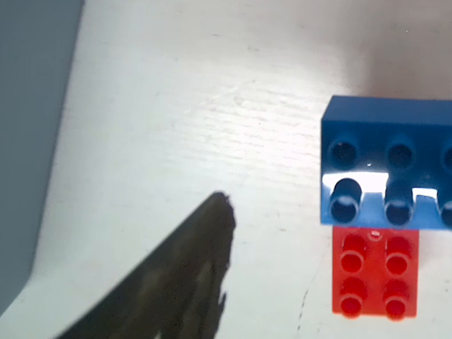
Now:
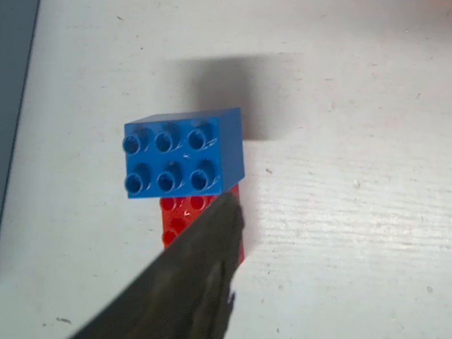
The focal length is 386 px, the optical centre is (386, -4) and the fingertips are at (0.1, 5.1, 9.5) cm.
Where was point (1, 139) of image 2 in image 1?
[49, 91]
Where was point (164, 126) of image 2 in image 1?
[407, 132]
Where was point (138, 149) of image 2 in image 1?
[355, 159]
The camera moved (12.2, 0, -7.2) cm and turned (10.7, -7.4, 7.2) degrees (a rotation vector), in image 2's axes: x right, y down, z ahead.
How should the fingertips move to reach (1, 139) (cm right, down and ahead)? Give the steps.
In image 1: (49, 91)
Lens distortion: small
With the camera's turn undone = (49, 91) rotated by (-10.7, 7.4, -7.2) degrees = (126, 197)
Shift in x = 126 - 1 = 125 px
Pixels from centre = 126 - 386 = -260 px
Depth = (focal length * move right - pixels from centre * move ahead) / shift = (386 * 12.2 - (-260) * (-7.2)) / 125 = (4709.2 - 1872) / 125 = 2837.2 / 125 = 22.7 cm
Right of the camera ~ -22.8 cm
Down from the camera ~ 7.9 cm
Offset = (right, down, depth) - fingertips = (-22.8, 7.9, 22.7) - (0.1, 5.1, 9.5) = (-22.9, 2.8, 13.2) cm
Between the fingers? no
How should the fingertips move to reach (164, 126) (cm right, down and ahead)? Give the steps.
In image 1: (407, 132)
Lens distortion: small
With the camera's turn undone = (407, 132) rotated by (-10.7, 7.4, -7.2) degrees = (486, 216)
Shift in x = 486 - 164 = 322 px
Pixels from centre = 486 - 386 = 100 px
Depth = (focal length * move right - pixels from centre * move ahead) / shift = (386 * 12.2 - 100 * (-7.2)) / 322 = (4709.2 - (-720)) / 322 = 5429.2 / 322 = 16.9 cm
Right of the camera ~ -9.8 cm
Down from the camera ~ 5.3 cm
Offset = (right, down, depth) - fingertips = (-9.8, 5.3, 16.9) - (0.1, 5.1, 9.5) = (-9.9, 0.2, 7.4) cm
Between the fingers? no
